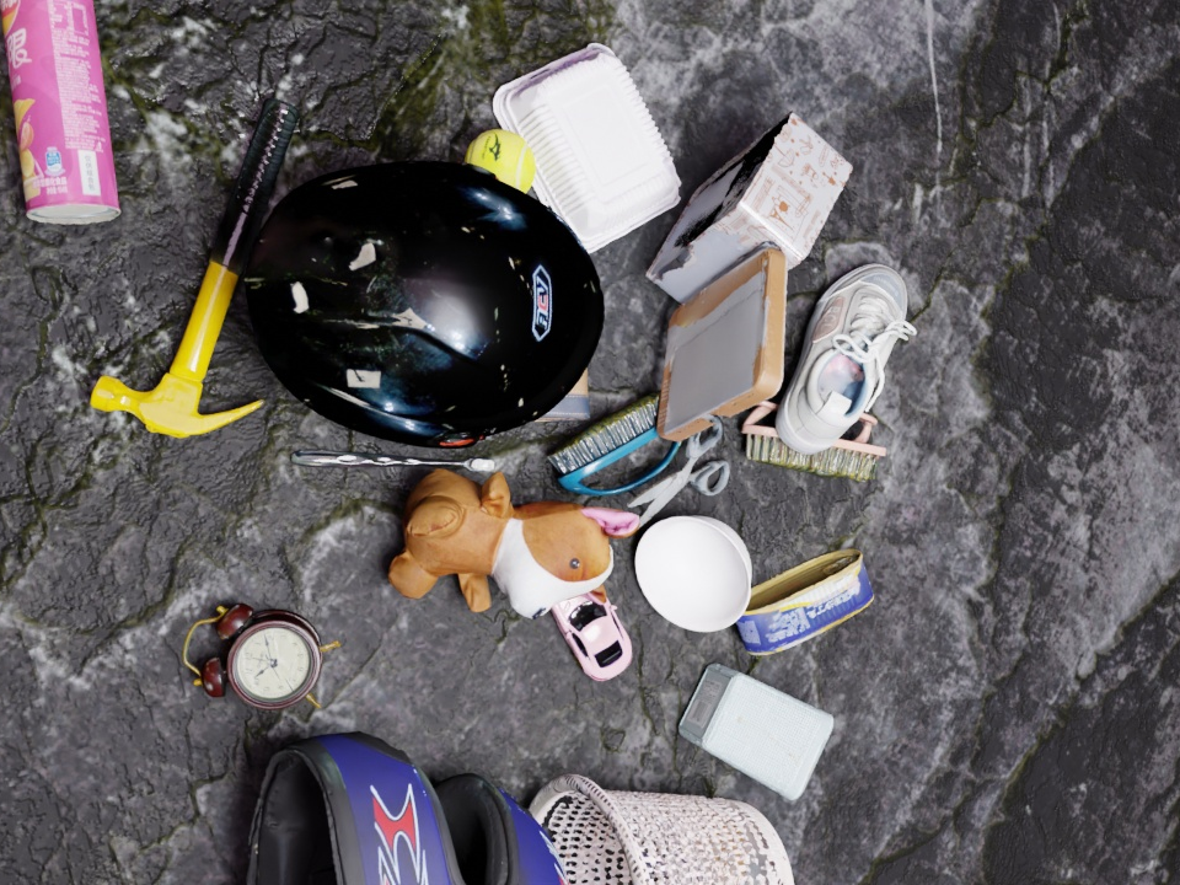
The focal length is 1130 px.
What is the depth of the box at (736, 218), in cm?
100.6
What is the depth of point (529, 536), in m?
0.916
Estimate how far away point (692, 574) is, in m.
1.047
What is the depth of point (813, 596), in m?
1.094
